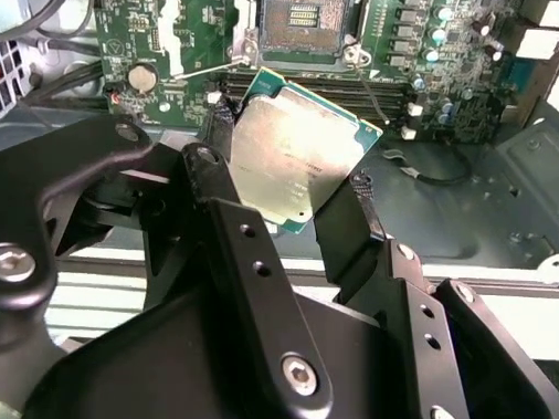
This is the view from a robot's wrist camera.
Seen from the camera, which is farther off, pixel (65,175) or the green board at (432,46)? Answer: In this photo, of pixel (65,175) and the green board at (432,46), the more distant one is the green board at (432,46).
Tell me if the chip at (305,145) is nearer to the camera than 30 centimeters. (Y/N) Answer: Y
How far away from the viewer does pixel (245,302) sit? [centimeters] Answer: In camera coordinates, pixel (245,302) has a depth of 7.1 centimeters.
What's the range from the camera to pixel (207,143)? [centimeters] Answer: In this image, the depth of pixel (207,143) is roughly 12.8 centimeters.
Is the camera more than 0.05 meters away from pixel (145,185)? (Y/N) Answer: Y
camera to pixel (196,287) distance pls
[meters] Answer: Pixel (196,287) has a depth from the camera of 0.080 meters.
